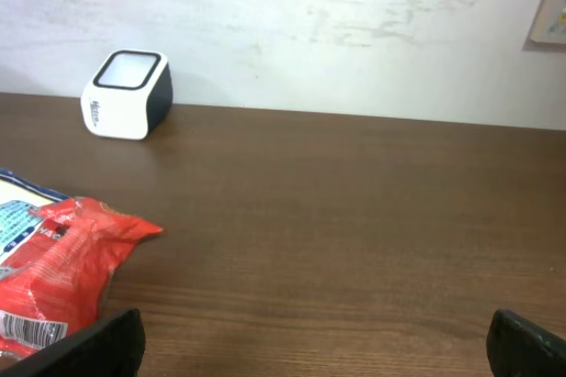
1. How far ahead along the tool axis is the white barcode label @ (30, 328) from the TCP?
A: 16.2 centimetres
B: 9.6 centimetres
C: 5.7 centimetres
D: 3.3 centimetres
B: 9.6 centimetres
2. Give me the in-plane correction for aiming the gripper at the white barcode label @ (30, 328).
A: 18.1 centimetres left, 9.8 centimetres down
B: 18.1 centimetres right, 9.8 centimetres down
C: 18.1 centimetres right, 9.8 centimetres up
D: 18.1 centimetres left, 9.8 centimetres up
A: 18.1 centimetres left, 9.8 centimetres down
